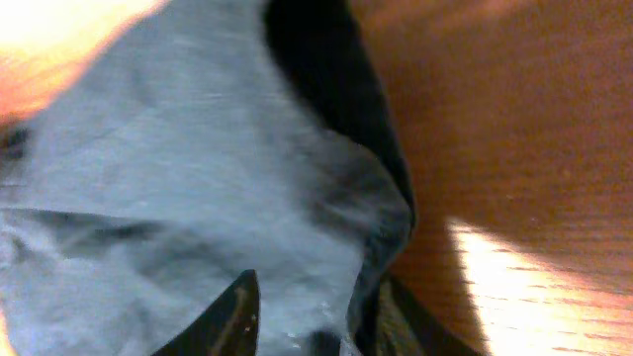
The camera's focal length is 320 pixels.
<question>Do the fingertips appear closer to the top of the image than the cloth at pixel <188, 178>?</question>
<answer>No.</answer>
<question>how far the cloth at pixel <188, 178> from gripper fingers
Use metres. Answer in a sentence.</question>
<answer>The gap between the jaw tips and the cloth at pixel <188, 178> is about 0.111 m.</answer>
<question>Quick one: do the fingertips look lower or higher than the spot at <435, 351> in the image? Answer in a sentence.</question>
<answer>In the image, the fingertips appear higher than the spot at <435, 351>.</answer>
